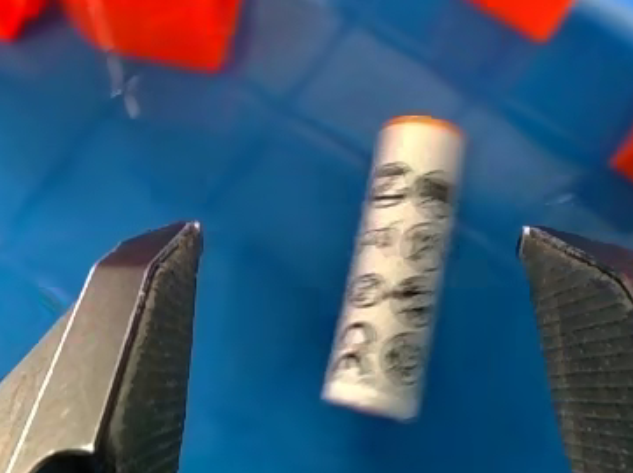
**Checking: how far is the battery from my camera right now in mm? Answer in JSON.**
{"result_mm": 119}

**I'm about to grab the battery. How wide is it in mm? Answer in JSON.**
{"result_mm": 16}

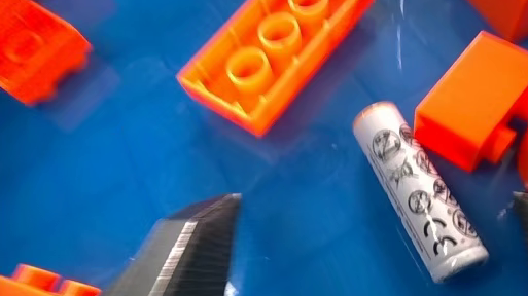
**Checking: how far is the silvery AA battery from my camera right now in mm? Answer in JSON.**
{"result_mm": 91}

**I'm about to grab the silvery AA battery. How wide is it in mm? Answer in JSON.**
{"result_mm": 13}

